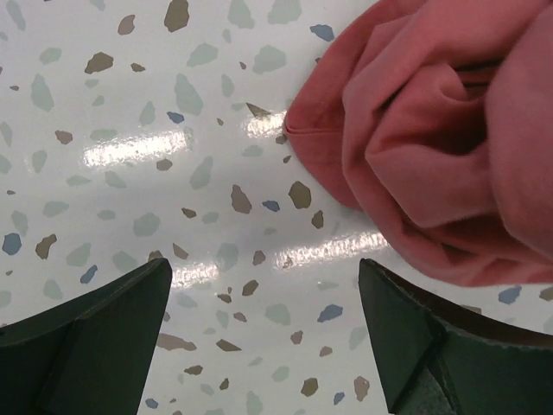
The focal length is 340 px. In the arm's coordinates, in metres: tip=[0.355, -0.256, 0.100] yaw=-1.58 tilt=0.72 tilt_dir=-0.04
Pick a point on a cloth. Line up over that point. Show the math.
Cloth: pixel (419, 120)
Where the gripper would land: (265, 230)
Gap right in the picture ≈ 0.065 m
Gap up in the picture ≈ 0.063 m
Picture right, in the arm's axes = (cos(yaw), sin(yaw)) = (cos(-1.58), sin(-1.58)) = (-0.009, -1.000)
Picture up, in the arm's axes = (-sin(yaw), cos(yaw)) = (1.000, -0.009)
Move = gap right · picture right + gap up · picture up = 0.065 · (-0.009, -1.000) + 0.063 · (1.000, -0.009) = (0.062, -0.066) m
Target = tip + move = (0.355, -0.256) + (0.062, -0.066) = (0.417, -0.322) m
Length of the move = √(0.062² + (-0.066)²) = 0.091 m
Lined up to begin with (within 0.02 m)? 0.091 ≥ 0.02, so no
